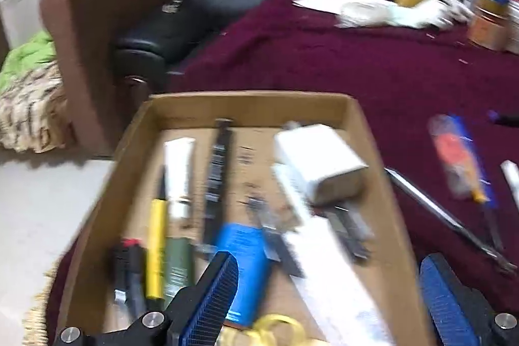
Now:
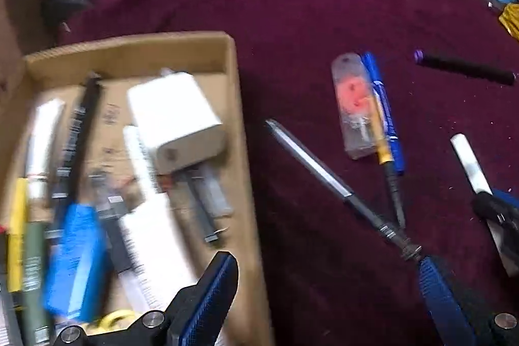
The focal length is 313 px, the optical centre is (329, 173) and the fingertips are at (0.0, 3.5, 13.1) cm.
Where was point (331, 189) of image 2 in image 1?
[444, 221]
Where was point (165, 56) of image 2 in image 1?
[292, 110]
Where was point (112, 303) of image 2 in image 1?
[266, 307]
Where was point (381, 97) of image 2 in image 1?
[472, 150]
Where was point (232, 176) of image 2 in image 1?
[372, 209]
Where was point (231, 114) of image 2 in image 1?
[369, 160]
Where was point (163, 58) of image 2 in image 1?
[290, 112]
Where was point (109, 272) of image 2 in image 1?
[267, 281]
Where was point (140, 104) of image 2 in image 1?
[289, 146]
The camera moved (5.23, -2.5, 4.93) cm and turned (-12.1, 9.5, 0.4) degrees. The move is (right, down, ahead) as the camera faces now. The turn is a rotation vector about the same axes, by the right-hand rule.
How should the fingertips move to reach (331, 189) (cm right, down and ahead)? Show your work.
Same point in image 1: (444, 221)
Lens distortion: too large to triangulate
Depth ≈ 21.4 cm
Right of the camera = (x − centre x) × depth / focal length = (331 − 329) × 21.4 / 313 = 0.1 cm
Down from the camera = (y − centre y) × depth / focal length = (189 − 173) × 21.4 / 313 = 1.1 cm
From the fingertips = (right, down, depth) − fingertips = (0.1, 1.1, 21.4) − (0.0, 3.5, 13.1) = (0.1, -2.4, 8.3) cm
Between the fingers? no
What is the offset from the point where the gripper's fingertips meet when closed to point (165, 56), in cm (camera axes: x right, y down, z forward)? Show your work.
Same point in image 1: (292, 110)
Lens distortion: too large to triangulate
Depth ≈ 21.8 cm
Right of the camera ≈ -13.4 cm
Down from the camera ≈ -9.6 cm
From the fingertips = (right, down, depth) − fingertips = (-13.4, -9.6, 21.8) − (0.0, 3.5, 13.1) = (-13.4, -13.1, 8.7) cm
Between the fingers? no
